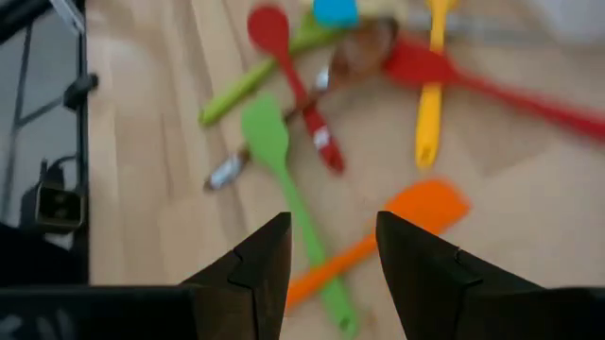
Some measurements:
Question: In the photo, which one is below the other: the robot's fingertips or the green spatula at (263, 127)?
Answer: The robot's fingertips.

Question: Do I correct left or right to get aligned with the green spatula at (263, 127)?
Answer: left

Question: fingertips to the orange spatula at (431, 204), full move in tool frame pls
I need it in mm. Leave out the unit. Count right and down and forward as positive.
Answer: (82, 44, 103)

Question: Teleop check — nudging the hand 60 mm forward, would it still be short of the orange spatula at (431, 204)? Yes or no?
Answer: Yes.

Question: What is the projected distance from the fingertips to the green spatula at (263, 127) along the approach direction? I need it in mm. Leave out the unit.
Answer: 170

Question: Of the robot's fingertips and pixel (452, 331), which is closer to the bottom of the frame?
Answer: Pixel (452, 331).

